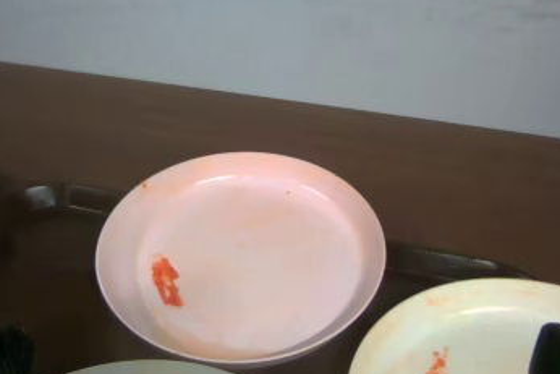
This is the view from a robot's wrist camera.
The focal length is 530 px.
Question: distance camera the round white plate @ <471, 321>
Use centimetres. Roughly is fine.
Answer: 31 centimetres

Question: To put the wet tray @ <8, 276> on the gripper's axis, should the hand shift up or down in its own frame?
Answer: down

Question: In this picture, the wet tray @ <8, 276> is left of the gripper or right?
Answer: left

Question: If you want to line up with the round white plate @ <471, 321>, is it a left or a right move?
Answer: right

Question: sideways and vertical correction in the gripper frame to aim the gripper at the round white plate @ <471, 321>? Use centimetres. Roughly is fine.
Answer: 11 centimetres to the right, 15 centimetres down

